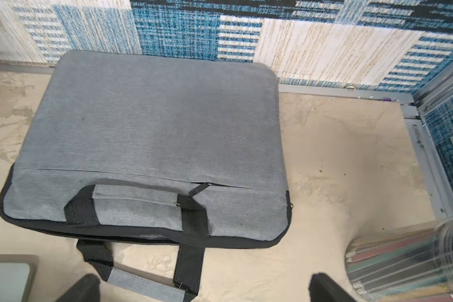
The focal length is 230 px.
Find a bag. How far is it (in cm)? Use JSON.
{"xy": [157, 134], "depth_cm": 36.4}
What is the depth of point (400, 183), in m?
0.376
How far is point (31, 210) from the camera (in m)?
0.309
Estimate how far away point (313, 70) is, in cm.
44.9
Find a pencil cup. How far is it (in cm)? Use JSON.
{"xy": [448, 265], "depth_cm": 18.7}
